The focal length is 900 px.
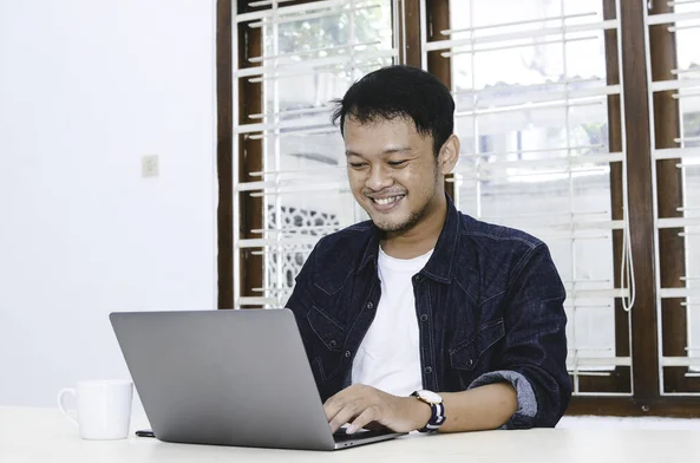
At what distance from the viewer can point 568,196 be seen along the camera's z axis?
2.73 metres

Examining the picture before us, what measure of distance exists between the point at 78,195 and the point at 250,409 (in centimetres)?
242

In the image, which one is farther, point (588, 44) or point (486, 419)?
point (588, 44)

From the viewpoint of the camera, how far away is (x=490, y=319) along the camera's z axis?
1648mm

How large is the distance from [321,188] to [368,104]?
1.40 metres

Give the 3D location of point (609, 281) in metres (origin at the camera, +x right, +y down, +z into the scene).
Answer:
(0.77, 0.15, 2.67)

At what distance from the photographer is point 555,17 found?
2.72m

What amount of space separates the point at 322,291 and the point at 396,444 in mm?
743

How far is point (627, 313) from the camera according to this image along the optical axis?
8.68 feet

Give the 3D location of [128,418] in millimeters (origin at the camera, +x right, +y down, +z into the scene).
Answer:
(-324, 274, 1322)

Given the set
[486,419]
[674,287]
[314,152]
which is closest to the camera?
[486,419]

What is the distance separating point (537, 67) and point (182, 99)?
1.25m

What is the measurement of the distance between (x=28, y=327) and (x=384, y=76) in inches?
87.0

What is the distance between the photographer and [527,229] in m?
2.71

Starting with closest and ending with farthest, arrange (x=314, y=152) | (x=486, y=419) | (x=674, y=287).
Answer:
(x=486, y=419) < (x=674, y=287) < (x=314, y=152)

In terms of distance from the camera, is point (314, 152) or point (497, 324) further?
point (314, 152)

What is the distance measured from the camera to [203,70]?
3.21 meters

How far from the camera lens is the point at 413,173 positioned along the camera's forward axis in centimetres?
172

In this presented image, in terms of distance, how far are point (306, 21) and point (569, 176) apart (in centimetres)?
114

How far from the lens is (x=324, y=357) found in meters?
1.82

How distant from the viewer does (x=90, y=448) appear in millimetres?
1209

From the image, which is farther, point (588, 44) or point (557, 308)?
point (588, 44)

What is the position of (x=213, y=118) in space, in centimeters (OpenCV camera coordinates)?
(-48, -40, 320)
